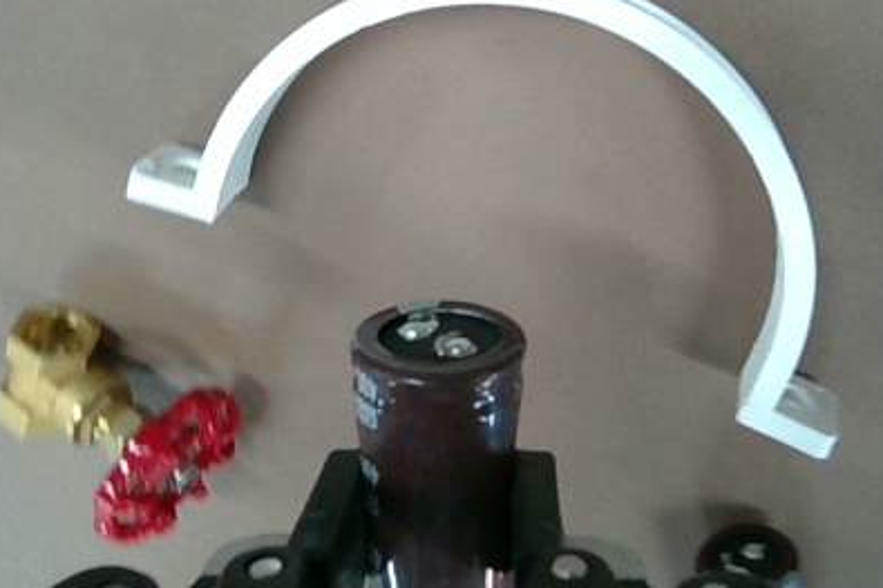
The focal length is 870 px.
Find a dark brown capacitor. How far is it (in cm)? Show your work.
Pixel: (437, 363)
Edges: (367, 488), (510, 488)
Size in pixels = 510 − 367 = 143 px
Actual size ≈ 2.5 cm
Depth = focal length × actual size ÷ size in pixels = 870 × 2.5 ÷ 143 = 15.2 cm
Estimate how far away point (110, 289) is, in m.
0.272
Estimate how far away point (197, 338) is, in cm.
27.4
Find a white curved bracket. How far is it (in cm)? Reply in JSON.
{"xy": [188, 182], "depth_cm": 22.9}
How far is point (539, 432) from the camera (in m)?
0.267
